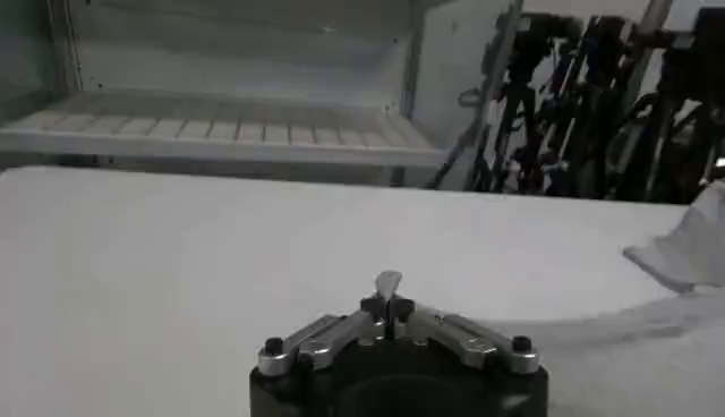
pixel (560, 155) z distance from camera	114.0 centimeters
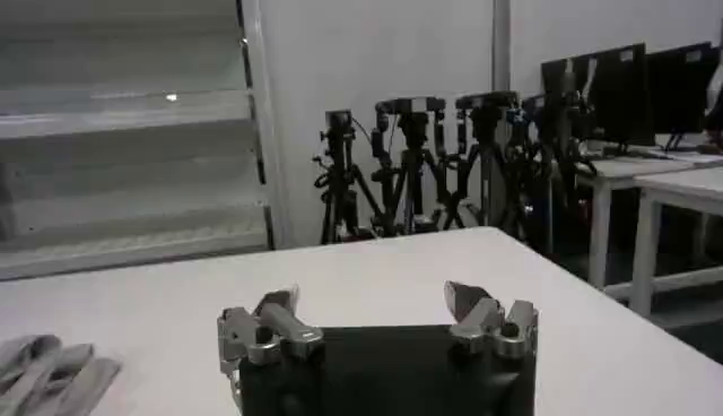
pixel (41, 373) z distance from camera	37.2 centimeters
